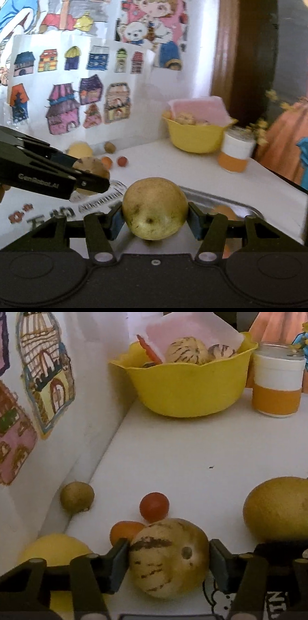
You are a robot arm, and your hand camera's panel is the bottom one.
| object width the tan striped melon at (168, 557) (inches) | 1.7 |
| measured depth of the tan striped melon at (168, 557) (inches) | 5.2 |
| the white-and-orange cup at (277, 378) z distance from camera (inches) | 12.6 |
